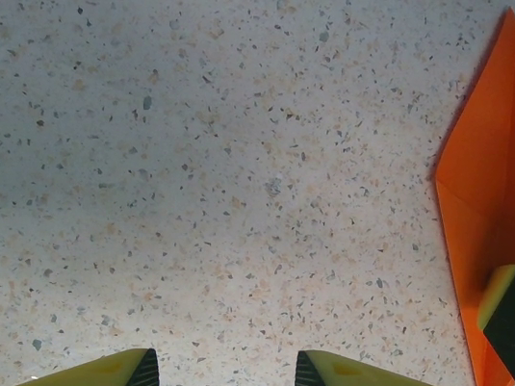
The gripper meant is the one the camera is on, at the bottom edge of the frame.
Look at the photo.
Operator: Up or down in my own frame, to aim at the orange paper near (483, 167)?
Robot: Up
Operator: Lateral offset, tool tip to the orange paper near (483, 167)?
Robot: 13.4 cm to the right
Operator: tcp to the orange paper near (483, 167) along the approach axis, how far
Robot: 12.3 cm
